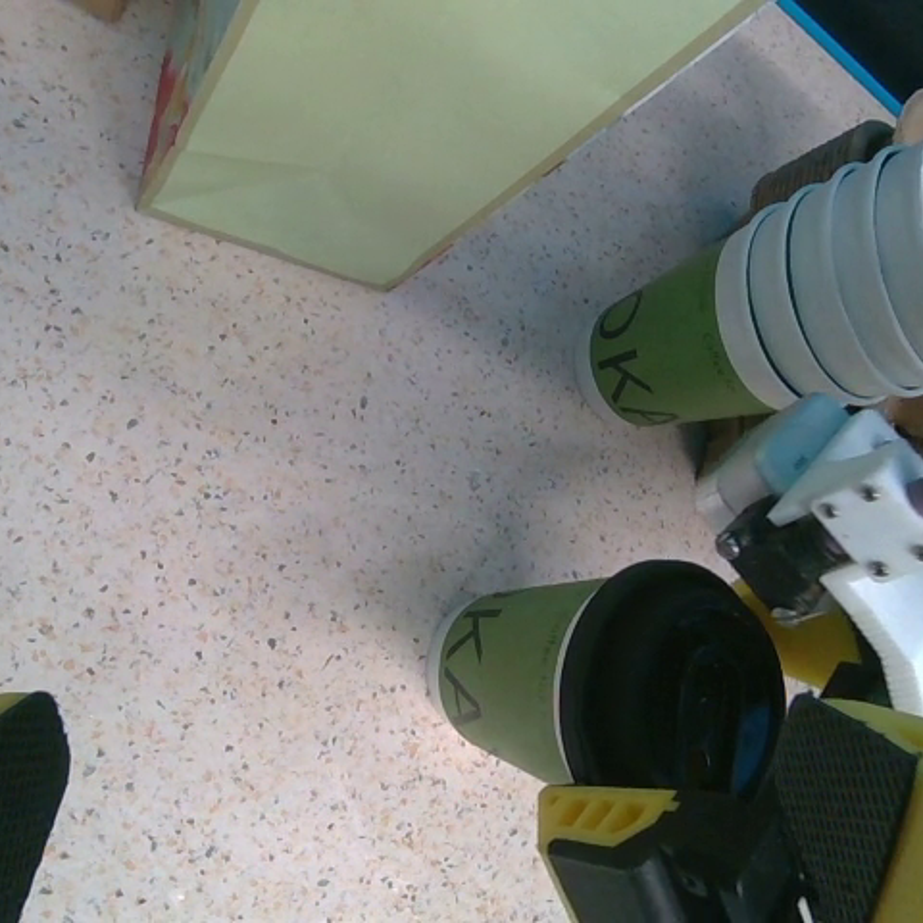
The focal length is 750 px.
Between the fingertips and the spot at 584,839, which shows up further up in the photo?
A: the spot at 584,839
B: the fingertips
B: the fingertips
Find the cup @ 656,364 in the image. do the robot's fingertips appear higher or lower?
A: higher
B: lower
B: lower
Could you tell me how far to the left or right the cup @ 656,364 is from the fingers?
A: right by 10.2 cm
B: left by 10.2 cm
A: right by 10.2 cm
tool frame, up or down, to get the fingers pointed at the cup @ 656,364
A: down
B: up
A: down
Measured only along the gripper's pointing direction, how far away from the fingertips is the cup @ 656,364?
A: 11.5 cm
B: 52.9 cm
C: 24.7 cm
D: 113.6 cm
C: 24.7 cm
